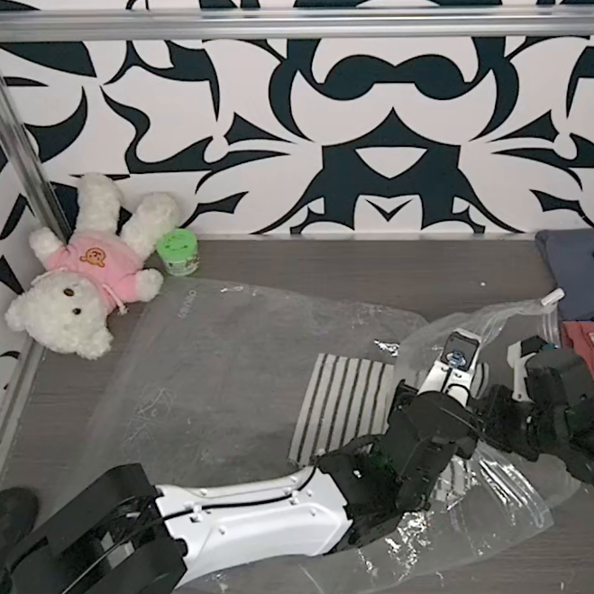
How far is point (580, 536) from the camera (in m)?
0.885
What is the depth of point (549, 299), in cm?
93.7
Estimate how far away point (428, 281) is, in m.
1.156
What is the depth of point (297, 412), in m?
0.988
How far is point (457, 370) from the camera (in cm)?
68.1
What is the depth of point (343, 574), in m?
0.859
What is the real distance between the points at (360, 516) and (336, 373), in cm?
45.2
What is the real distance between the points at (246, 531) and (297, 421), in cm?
47.2
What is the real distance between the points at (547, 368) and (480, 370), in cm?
24.8
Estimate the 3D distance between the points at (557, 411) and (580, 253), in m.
0.524
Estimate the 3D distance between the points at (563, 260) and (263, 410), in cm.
56.6
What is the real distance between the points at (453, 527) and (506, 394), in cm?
16.9
